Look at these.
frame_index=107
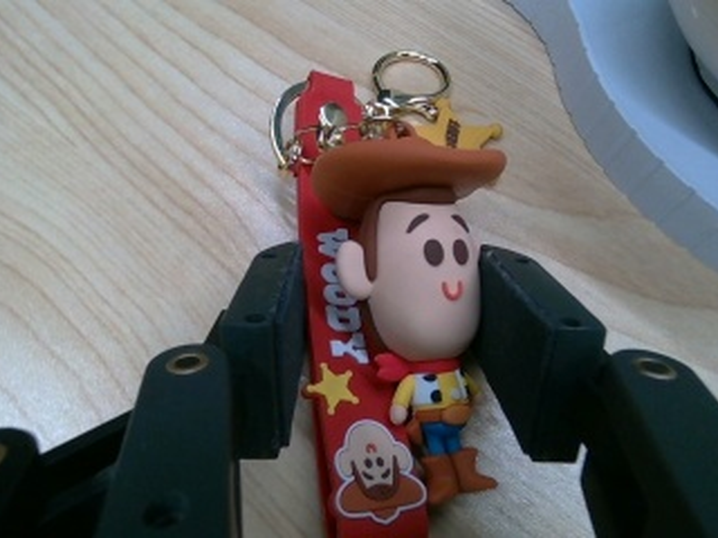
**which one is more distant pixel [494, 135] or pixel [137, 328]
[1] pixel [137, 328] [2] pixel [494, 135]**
[2]

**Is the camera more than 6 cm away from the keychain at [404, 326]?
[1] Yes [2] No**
[1]

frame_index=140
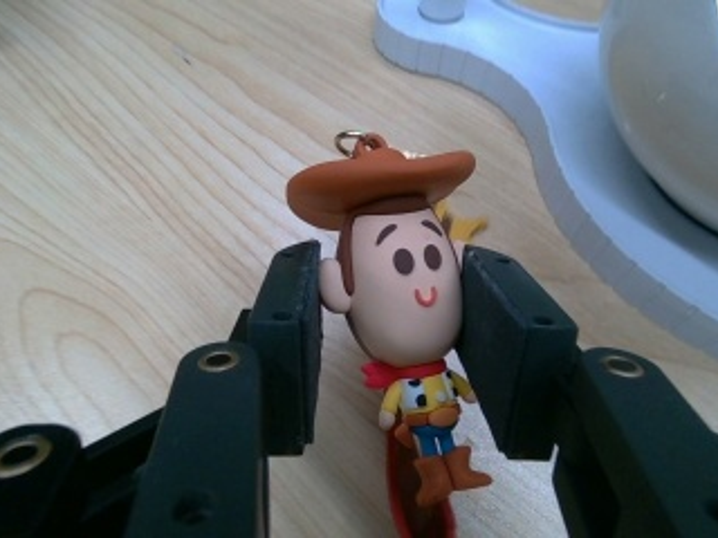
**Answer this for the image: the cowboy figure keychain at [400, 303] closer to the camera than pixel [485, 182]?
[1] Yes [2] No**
[1]

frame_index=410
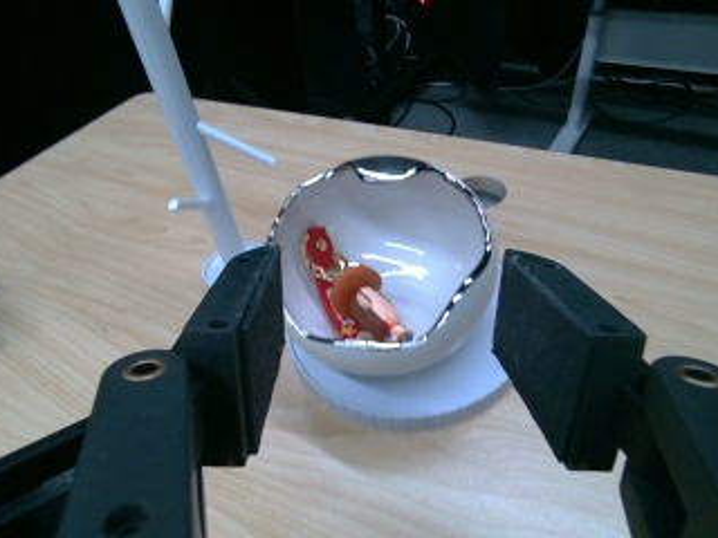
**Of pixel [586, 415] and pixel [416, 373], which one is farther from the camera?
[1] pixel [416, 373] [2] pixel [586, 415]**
[1]

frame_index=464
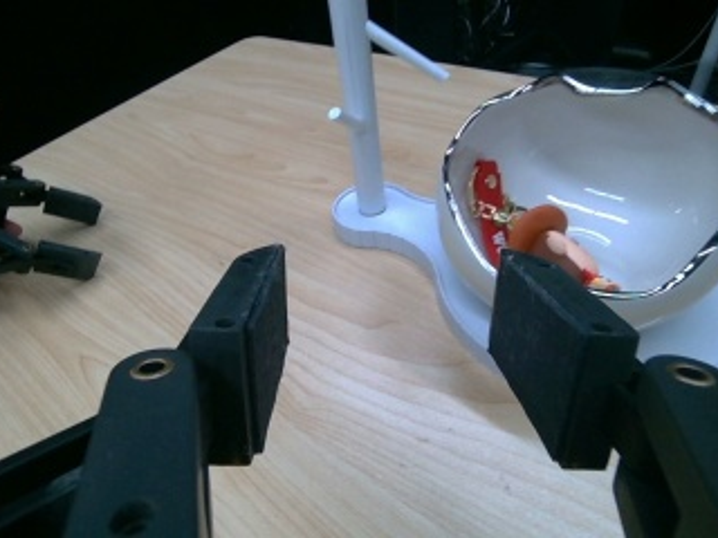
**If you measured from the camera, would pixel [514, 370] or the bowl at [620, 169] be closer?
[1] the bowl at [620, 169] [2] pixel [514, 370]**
[2]

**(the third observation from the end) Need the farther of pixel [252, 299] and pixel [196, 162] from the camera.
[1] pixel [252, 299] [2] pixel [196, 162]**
[2]

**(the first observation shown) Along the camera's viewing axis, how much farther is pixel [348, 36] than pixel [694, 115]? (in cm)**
2.5 cm

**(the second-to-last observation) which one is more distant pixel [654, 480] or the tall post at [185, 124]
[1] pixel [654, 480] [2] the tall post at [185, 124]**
[2]

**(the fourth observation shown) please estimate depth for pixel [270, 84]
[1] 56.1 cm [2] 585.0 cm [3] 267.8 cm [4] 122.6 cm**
[1]

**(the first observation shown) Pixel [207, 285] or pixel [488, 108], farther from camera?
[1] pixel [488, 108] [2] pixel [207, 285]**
[1]

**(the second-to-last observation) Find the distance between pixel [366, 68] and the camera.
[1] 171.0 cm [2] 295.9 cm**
[1]

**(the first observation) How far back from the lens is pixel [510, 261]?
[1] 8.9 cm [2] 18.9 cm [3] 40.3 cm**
[1]

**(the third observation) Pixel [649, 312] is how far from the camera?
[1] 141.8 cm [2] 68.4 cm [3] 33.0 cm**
[3]

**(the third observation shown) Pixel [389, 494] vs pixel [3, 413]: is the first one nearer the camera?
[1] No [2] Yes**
[2]

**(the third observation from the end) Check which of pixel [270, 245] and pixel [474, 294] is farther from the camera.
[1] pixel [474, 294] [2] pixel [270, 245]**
[2]

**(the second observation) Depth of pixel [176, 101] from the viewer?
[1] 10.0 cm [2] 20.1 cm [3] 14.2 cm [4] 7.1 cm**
[2]

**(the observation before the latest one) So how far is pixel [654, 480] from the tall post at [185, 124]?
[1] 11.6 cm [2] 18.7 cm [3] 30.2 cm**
[3]

